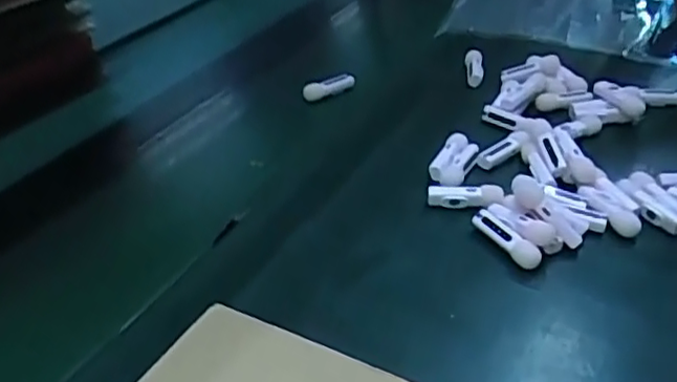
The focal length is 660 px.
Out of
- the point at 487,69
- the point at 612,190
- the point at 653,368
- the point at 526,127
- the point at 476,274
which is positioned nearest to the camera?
the point at 653,368

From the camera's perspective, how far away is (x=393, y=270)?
0.499 metres

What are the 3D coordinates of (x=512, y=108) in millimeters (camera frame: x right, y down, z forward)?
(182, -86, 689)

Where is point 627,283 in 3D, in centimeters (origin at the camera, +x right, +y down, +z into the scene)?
(22.2, 7.1, 50.8)

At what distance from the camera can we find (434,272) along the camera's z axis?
0.502m

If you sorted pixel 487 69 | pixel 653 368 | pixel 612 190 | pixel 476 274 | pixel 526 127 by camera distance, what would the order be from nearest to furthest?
1. pixel 653 368
2. pixel 476 274
3. pixel 612 190
4. pixel 526 127
5. pixel 487 69

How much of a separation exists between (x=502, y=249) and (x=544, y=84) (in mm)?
254

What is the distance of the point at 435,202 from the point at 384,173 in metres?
0.053

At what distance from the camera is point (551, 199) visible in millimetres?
533

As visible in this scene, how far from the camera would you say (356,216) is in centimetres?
53.5

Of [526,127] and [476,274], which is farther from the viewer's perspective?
[526,127]

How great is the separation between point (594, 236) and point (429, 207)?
136 millimetres

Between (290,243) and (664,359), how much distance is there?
272mm

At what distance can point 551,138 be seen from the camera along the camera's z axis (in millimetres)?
601

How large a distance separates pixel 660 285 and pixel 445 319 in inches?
6.94

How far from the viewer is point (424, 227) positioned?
550 mm

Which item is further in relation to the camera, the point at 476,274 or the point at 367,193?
the point at 367,193

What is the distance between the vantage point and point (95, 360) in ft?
1.449

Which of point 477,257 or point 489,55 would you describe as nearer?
point 477,257

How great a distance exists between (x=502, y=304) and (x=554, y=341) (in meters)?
0.044

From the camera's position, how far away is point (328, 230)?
1.708 feet

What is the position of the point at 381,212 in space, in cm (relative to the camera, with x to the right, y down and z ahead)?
(3.6, 1.8, 54.6)

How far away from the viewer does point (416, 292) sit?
1.579 feet
